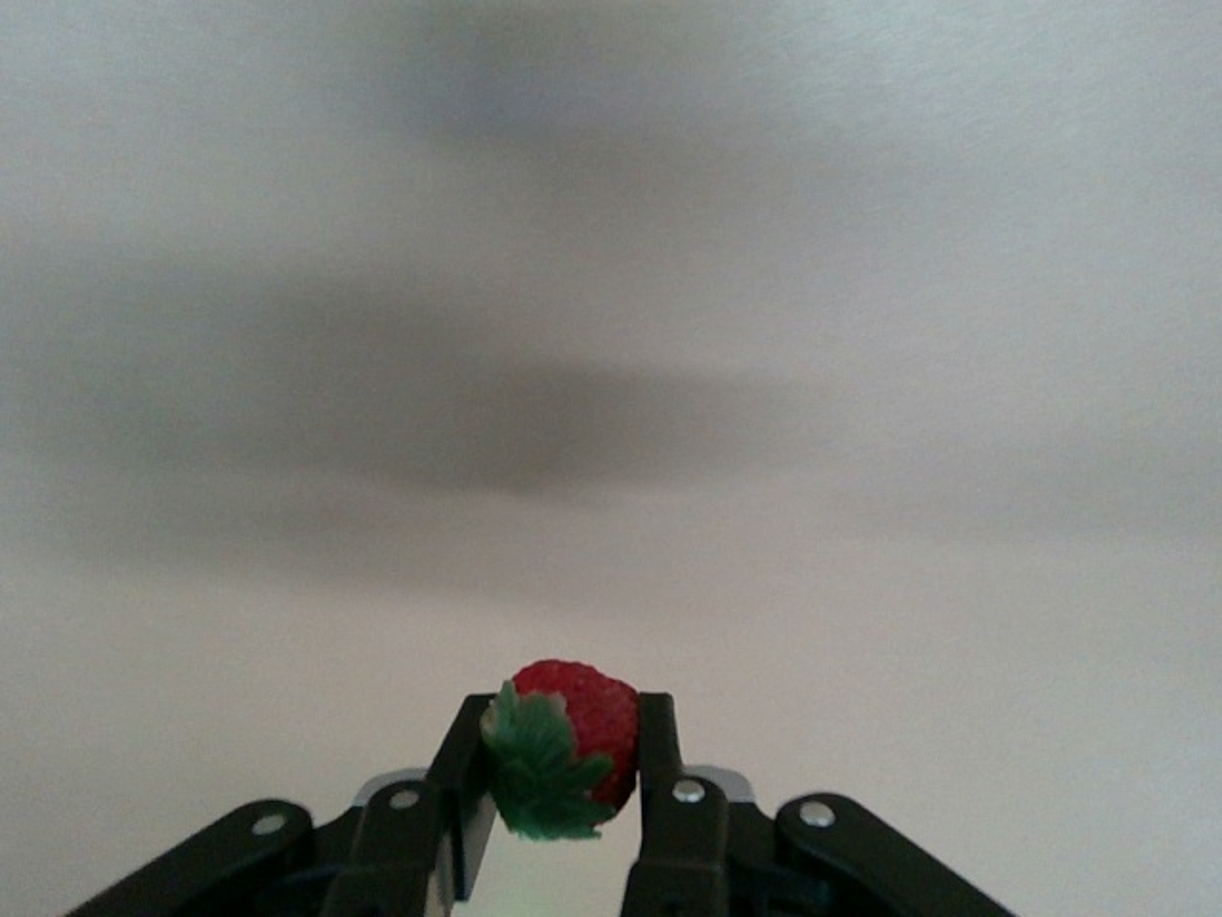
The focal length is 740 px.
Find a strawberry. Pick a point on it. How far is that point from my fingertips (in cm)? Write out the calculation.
Where the fingertips would meet: at (567, 730), depth ≈ 16.4 cm
Strawberry: at (558, 726), depth ≈ 12.9 cm
Forward = object depth − fingertip depth = 12.9 − 16.4 = -3.5 cm
Right of the fingertips ≈ 0.1 cm
Down from the fingertips ≈ -1.3 cm
Distance = √(forward² + right² + down²) = √((-3.5)² + 0.1² + (-1.3)²) = 3.7 cm
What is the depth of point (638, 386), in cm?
24.8
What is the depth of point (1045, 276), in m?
0.217
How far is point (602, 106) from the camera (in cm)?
20.5
